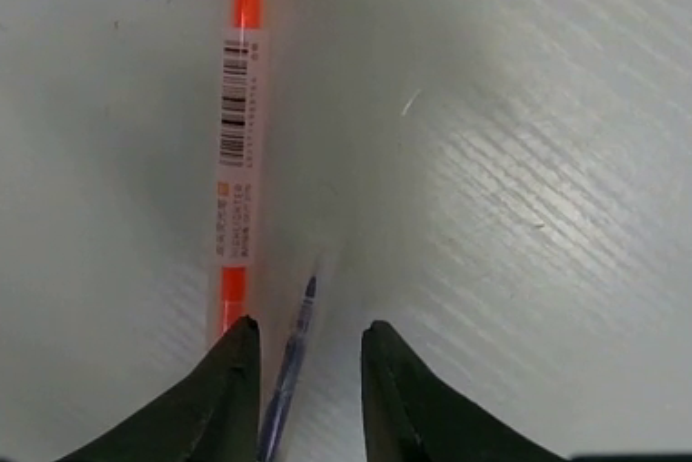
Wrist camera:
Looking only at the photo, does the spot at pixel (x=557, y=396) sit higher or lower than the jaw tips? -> lower
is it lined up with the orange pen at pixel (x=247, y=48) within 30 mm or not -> no
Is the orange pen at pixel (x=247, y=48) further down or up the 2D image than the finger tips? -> up
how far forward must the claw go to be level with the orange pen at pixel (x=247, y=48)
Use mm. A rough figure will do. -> approx. 39 mm
